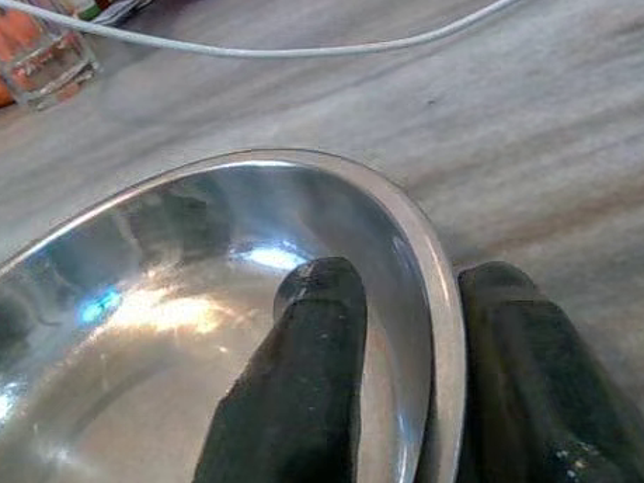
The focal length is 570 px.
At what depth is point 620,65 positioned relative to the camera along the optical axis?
0.491ft

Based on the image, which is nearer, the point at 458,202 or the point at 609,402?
the point at 609,402

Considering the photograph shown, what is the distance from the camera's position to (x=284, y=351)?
0.239 feet

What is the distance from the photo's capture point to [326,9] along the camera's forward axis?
1.010 feet

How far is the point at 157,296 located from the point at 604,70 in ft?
0.480

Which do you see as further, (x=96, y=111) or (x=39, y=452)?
(x=96, y=111)

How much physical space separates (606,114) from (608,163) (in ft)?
0.065

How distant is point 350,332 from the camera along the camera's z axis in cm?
7.7

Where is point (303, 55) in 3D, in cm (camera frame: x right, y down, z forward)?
(-0.7, -8.1, 25.1)

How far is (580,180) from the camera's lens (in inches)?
5.01

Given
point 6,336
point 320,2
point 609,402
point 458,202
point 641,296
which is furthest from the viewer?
point 320,2

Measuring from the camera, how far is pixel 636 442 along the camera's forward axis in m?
0.061

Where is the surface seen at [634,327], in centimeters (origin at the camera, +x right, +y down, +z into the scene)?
(5.4, 1.5, 9.5)

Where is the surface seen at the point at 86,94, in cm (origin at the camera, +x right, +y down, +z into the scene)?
(-16.0, -10.0, 40.6)

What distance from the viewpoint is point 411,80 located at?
202 mm

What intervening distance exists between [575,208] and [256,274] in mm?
90

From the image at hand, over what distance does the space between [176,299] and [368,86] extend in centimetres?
10.5

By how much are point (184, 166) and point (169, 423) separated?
71 millimetres

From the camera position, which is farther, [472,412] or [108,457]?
[108,457]

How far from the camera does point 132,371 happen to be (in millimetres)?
171

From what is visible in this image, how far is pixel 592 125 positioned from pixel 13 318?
174 millimetres

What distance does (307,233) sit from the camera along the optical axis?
0.155 metres

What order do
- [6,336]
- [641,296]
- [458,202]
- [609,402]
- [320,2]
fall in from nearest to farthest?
[609,402] < [641,296] < [458,202] < [6,336] < [320,2]
